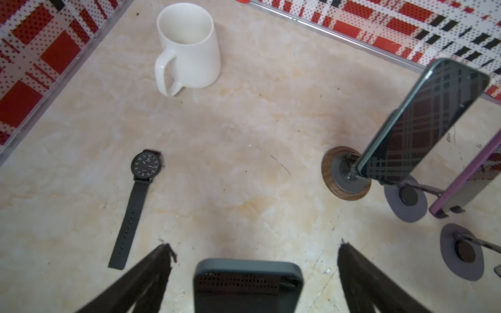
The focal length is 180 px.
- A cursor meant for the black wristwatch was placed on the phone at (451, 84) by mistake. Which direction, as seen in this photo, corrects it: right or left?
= left
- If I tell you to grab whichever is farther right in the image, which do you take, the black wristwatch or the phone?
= the phone
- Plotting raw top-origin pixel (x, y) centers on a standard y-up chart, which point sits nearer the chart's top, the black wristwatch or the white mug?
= the black wristwatch
